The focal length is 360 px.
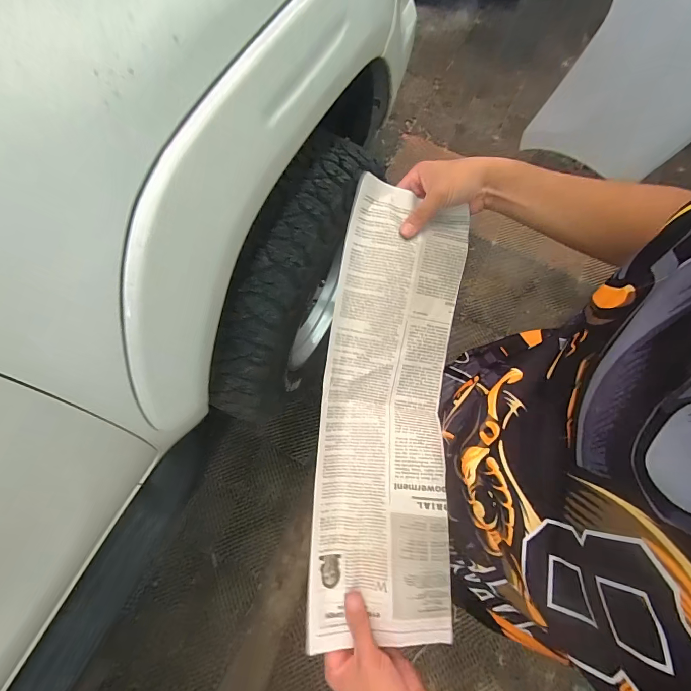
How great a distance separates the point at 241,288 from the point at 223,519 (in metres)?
0.91

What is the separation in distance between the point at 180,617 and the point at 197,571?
0.417 ft

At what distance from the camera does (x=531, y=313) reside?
57.62 inches

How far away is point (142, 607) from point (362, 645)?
105.6 centimetres

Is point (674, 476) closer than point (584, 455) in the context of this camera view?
Yes

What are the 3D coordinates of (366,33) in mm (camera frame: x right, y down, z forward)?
(41, -608, 702)

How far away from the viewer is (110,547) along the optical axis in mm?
1117

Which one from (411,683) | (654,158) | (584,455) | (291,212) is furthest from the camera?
(654,158)

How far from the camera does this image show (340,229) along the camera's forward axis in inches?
28.05

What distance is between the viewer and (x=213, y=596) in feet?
3.79

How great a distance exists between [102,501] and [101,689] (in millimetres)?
503

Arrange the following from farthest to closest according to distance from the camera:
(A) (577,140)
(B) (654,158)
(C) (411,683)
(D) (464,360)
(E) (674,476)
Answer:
(A) (577,140) > (B) (654,158) > (D) (464,360) > (C) (411,683) > (E) (674,476)

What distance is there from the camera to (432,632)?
39.7 centimetres

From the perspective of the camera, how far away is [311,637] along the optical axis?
1.288 feet

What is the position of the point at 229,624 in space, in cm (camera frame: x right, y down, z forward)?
(-36.7, 88.0, 113.7)

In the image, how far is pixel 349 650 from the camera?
39.3 centimetres

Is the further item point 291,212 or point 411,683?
point 291,212

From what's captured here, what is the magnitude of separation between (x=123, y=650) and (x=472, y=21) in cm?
296.5

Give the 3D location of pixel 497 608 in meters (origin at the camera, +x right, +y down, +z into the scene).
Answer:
(0.157, 0.271, 0.372)

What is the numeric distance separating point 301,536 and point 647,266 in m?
1.27

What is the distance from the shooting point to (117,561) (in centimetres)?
110.6

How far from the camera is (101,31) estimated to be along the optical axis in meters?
0.28

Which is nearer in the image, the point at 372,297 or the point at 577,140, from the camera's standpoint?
the point at 372,297
